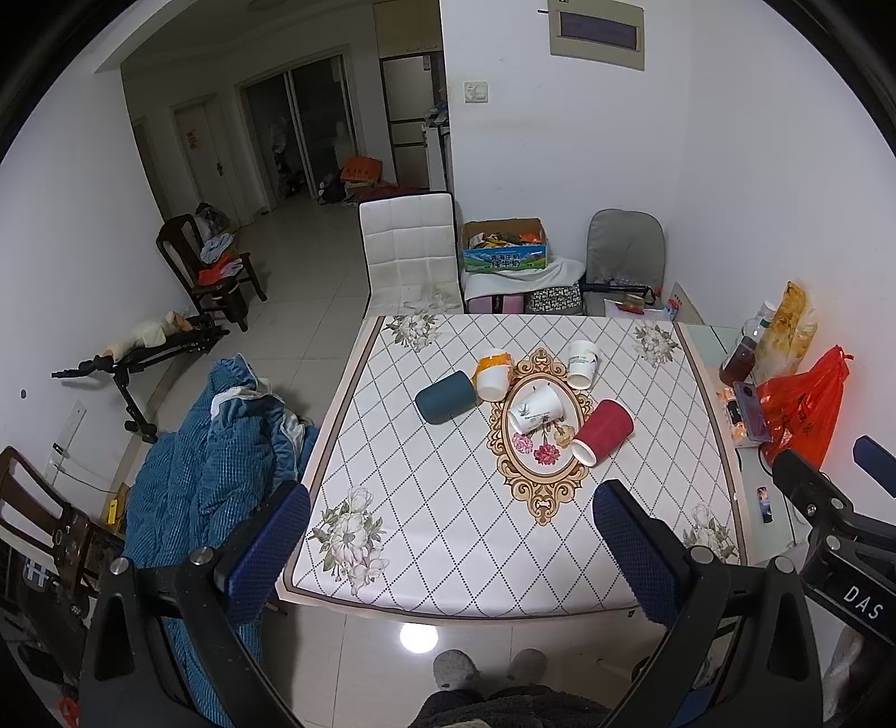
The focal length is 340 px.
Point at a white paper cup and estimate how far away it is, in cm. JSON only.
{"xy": [582, 364], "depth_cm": 68.7}
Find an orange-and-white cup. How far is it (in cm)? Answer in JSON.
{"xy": [493, 374], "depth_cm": 67.7}
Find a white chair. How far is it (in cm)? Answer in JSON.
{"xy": [409, 258], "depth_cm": 143.9}
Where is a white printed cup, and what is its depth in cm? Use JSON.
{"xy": [535, 410], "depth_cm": 62.0}
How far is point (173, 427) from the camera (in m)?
1.618
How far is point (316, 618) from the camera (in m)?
1.007
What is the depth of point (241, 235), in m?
3.611
